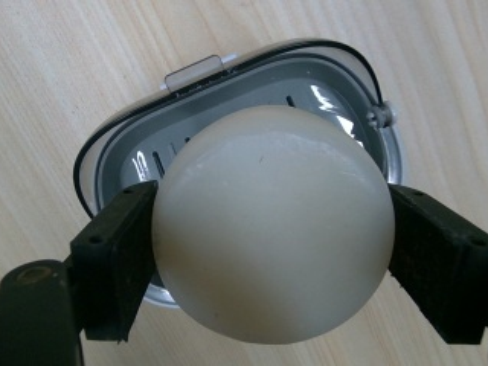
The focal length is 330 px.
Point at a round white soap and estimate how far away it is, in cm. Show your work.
Pixel: (275, 224)
Edge pixels: (187, 312), (355, 144)
Apparent span = √((355 - 187)² + (312 - 144)²) = 238 px
True span ≈ 6.1 cm
Distance = focal length · true span / apparent span = 330 · 6.1 / 238 = 8.5 cm
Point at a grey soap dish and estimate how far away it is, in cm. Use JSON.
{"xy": [122, 157], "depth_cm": 14.9}
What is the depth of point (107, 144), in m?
0.140
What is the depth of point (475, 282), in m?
0.067
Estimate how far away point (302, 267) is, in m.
0.081
